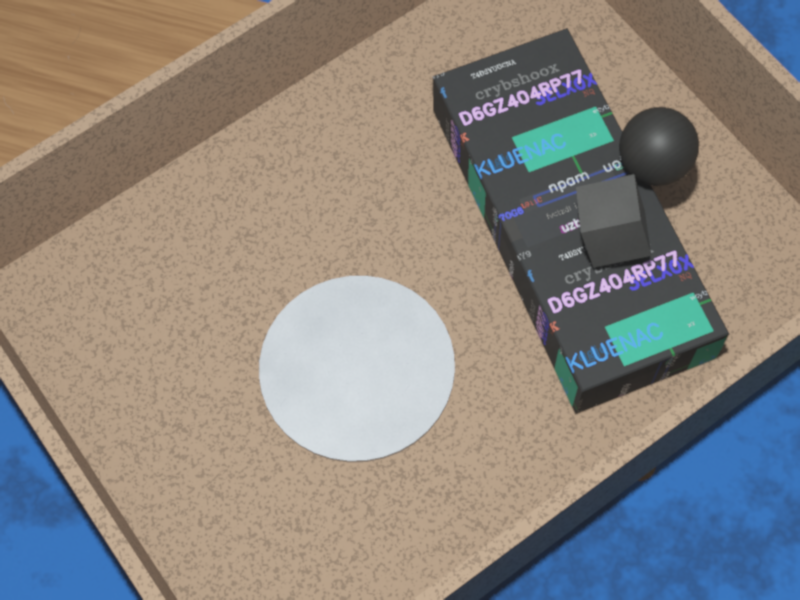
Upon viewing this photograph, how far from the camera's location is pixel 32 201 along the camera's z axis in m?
0.687

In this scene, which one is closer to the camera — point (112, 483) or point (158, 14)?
point (112, 483)

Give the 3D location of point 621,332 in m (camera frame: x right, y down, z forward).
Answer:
(0.109, 0.016, 0.653)

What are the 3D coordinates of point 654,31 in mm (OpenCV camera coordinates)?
(142, -150, 743)

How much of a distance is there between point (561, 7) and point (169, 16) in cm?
22.9

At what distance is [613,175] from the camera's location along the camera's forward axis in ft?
2.251

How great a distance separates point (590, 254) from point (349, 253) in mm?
137

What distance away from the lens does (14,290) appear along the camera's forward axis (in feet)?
2.343

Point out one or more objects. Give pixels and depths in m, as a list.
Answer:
- block [613, 221]: 0.635 m
- coaster [357, 369]: 0.687 m

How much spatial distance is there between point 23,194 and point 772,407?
1.300ft

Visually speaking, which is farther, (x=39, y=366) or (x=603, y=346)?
(x=39, y=366)

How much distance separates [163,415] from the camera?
685 millimetres

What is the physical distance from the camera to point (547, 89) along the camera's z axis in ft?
2.319

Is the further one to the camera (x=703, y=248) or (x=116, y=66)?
(x=116, y=66)

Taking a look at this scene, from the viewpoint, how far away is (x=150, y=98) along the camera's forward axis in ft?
2.233

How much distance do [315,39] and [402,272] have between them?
5.49 inches

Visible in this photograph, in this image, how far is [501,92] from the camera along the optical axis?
70.7cm

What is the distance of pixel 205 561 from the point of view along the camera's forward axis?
655 millimetres
